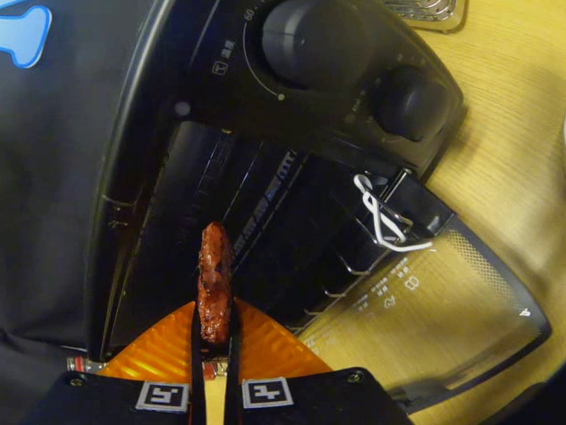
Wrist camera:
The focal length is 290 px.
Operator: camera to point x=29, y=208 distance pls
In millimetres, please.
Robot: 348
Operator: dist point x=29, y=208 to point x=275, y=6, in millimetres?
Robot: 520
Operator: Kindly provide the distance between point x=106, y=103 and point x=451, y=144. In millimetres, please.
Robot: 404
